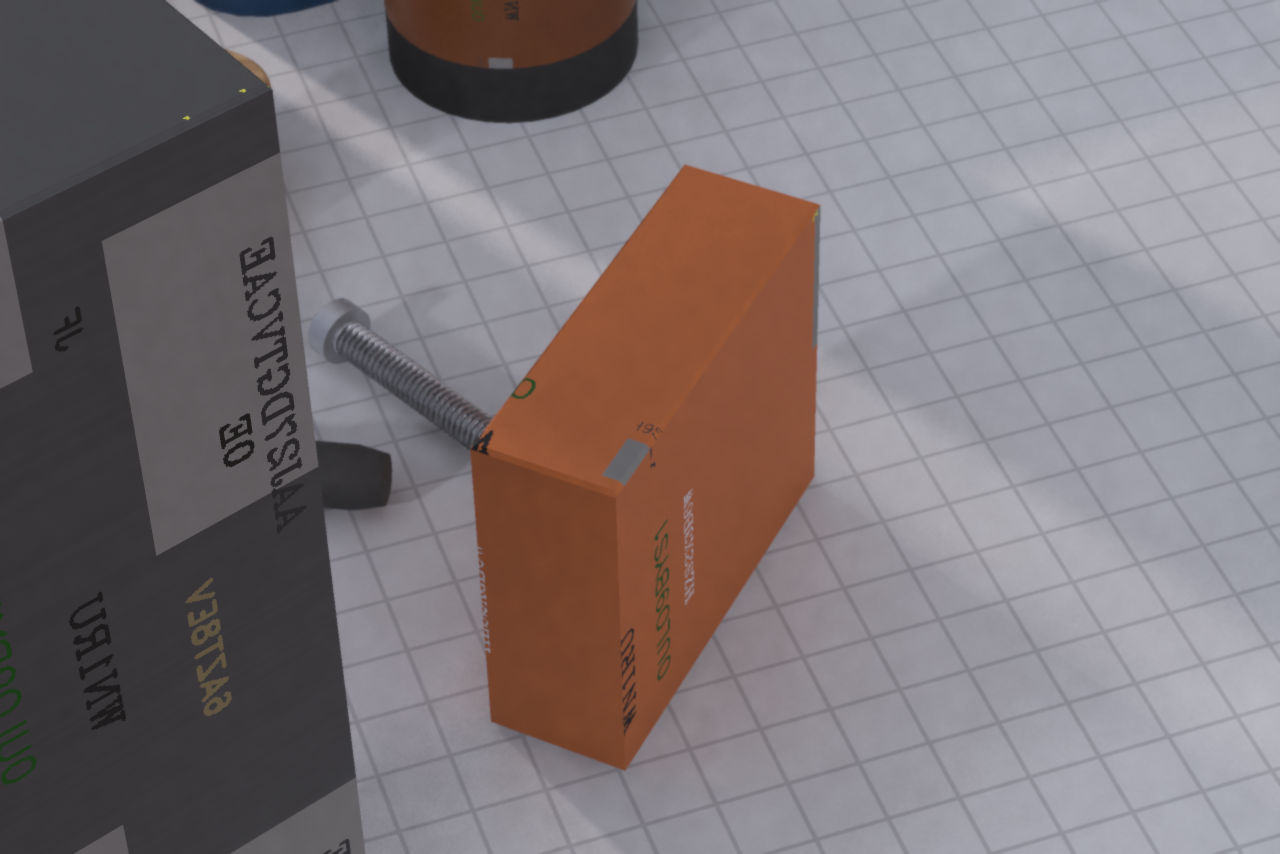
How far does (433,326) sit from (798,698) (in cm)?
12.4

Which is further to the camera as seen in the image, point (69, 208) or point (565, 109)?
point (565, 109)

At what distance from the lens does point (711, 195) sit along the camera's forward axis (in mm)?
594

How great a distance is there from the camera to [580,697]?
579 millimetres

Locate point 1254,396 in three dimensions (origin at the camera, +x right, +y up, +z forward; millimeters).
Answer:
(121, 6, 655)

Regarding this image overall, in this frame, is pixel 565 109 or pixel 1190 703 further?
pixel 565 109

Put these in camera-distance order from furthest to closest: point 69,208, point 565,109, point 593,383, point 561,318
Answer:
point 565,109 > point 561,318 > point 593,383 > point 69,208

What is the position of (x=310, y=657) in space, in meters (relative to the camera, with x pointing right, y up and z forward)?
(-0.045, -0.032, 0.455)

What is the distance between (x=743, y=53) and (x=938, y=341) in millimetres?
103

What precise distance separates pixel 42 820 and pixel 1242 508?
27.8cm

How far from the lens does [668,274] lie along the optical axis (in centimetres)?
57.9

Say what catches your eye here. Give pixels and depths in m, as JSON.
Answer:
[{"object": "bolt", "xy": [393, 370], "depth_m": 0.652}]

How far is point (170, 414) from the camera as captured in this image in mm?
410

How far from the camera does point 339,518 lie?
2.085 ft

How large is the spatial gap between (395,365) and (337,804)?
0.612 feet

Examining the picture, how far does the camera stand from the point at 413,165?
712mm

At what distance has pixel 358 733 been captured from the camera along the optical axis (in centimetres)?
59.6

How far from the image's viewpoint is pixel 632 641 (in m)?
0.570
